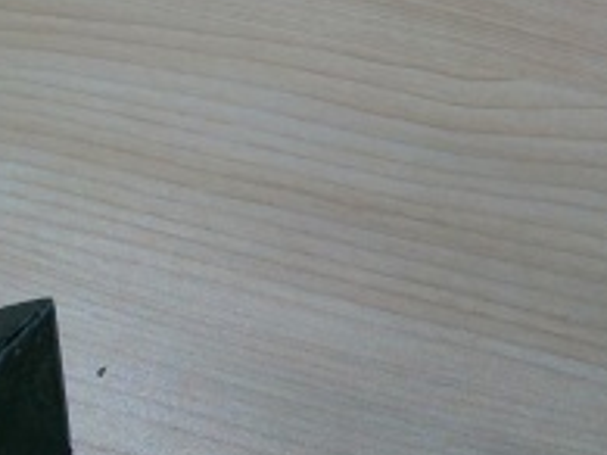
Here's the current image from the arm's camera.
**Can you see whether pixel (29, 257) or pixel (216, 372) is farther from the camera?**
pixel (29, 257)

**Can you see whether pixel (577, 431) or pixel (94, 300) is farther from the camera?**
pixel (94, 300)

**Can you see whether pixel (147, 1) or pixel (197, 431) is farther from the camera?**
pixel (147, 1)

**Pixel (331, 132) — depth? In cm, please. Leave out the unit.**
17.3

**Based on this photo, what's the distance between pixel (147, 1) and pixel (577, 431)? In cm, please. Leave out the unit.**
16.8

